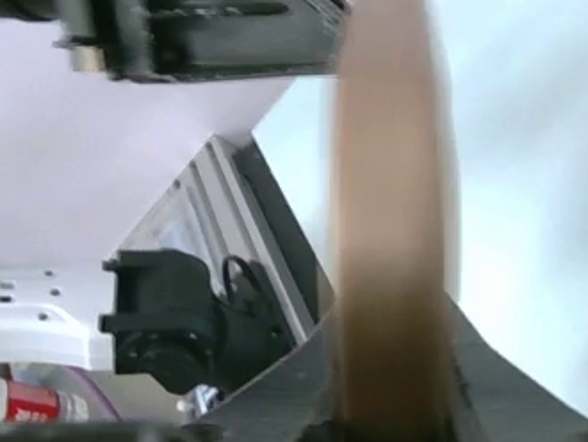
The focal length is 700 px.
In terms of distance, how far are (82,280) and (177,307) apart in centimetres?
6.4

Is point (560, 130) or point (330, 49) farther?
point (560, 130)

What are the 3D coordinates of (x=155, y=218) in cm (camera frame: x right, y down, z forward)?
(-15.6, -0.3, 83.7)

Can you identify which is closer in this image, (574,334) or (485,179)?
(574,334)

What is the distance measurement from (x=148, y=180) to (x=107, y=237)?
0.09 metres

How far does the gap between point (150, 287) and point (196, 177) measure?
319 millimetres

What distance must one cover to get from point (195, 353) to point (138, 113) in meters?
0.35

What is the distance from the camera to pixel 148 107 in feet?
2.52

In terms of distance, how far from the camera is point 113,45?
26.0 cm

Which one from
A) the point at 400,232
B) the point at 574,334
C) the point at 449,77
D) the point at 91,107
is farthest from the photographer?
the point at 91,107

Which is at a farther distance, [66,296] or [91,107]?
[91,107]

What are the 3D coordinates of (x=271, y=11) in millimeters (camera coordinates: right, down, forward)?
(-8, -75, 255)

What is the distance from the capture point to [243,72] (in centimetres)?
26.3

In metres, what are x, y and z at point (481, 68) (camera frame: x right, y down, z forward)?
(0.150, -0.122, 0.542)

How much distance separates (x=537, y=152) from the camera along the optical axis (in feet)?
1.54

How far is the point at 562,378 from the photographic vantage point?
0.39 meters

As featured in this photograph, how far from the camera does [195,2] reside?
10.14 inches

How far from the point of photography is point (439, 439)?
0.08 meters

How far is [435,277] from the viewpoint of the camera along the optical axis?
0.08 meters

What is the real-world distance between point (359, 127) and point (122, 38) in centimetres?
19.9

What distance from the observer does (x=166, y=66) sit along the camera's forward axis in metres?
0.26

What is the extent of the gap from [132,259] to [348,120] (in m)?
0.45

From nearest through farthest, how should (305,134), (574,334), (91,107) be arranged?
(574,334) < (305,134) < (91,107)
